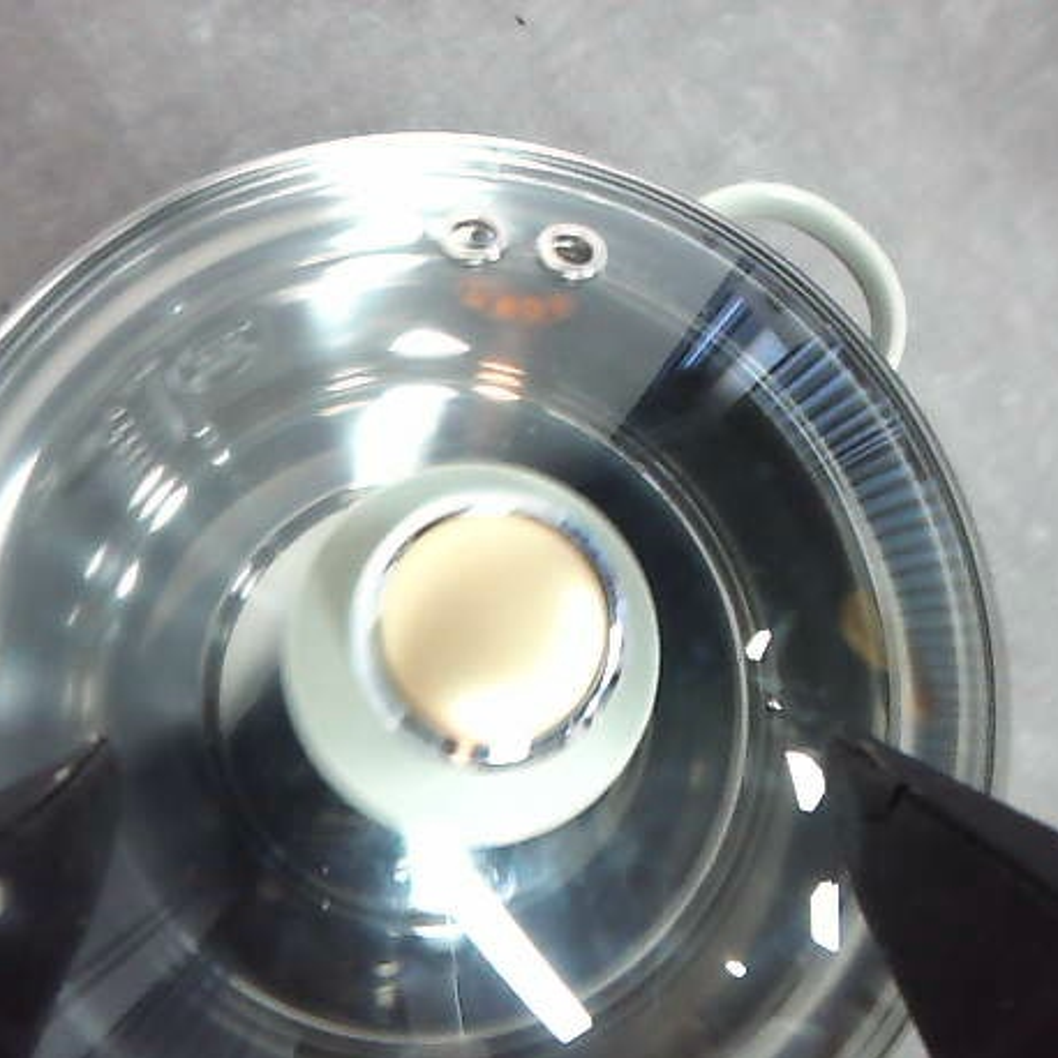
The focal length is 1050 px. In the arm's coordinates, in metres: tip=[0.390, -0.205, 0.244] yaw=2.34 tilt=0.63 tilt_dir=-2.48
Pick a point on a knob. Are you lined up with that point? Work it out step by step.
Knob: pixel (488, 645)
Going straight down, the gripper lands at: (453, 790)
Gap right in the picture ~ 0.005 m
Gap up in the picture ~ 0.022 m
Picture right, in the arm's axes = (cos(yaw), sin(yaw)) = (cos(2.34), sin(2.34)) = (-0.696, 0.718)
Picture up, in the arm's axes = (-sin(yaw), cos(yaw)) = (-0.718, -0.696)
Move = gap right * picture right + gap up * picture up = 0.005 * (-0.696, 0.718) + 0.022 * (-0.718, -0.696) = (-0.019, -0.012) m
Target = tip + move = (0.390, -0.205) + (-0.019, -0.012) = (0.371, -0.217) m
Distance to move = sqrt((-0.019)**2 + (-0.012)**2) = 0.022 m
Lined up (within 0.02 m)? 0.022 >= 0.02, so no
